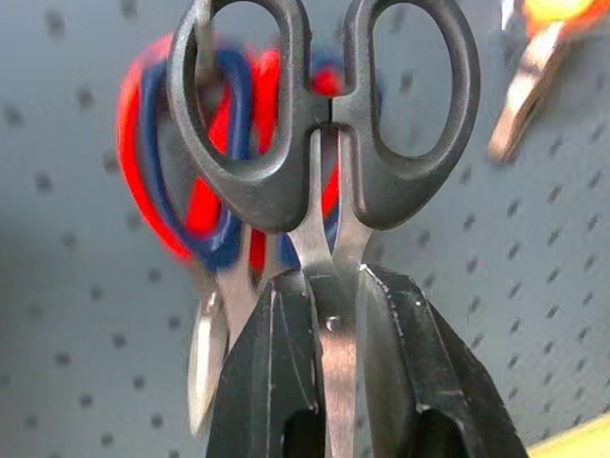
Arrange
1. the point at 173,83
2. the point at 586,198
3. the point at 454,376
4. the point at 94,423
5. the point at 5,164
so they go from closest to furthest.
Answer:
1. the point at 454,376
2. the point at 173,83
3. the point at 5,164
4. the point at 94,423
5. the point at 586,198

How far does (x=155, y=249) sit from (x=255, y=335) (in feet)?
0.404

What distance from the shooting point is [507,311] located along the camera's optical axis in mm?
259

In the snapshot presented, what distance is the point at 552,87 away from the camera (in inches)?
8.48

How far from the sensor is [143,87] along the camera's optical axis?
0.492 feet

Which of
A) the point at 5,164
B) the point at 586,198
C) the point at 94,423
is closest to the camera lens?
the point at 5,164

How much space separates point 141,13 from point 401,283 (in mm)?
131

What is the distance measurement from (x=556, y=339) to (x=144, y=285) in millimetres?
235

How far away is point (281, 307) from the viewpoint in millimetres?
81

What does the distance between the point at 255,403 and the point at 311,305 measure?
0.080 feet

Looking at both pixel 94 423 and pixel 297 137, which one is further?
pixel 94 423

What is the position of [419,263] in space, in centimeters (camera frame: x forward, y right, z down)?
(22.9, 5.5, 1.7)

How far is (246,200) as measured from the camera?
3.72 inches

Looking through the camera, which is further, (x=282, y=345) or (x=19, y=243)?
(x=19, y=243)

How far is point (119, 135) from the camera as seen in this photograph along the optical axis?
0.159 metres

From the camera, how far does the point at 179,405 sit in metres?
0.222

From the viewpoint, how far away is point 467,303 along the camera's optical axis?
0.812 feet

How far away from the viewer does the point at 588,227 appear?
0.255 metres

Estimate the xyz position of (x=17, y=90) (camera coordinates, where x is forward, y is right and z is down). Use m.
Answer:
(0.158, -0.097, -0.047)

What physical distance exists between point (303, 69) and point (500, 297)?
0.201m

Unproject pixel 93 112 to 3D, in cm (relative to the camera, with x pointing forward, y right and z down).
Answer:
(16.5, -7.4, -4.1)

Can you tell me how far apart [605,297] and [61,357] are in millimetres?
293
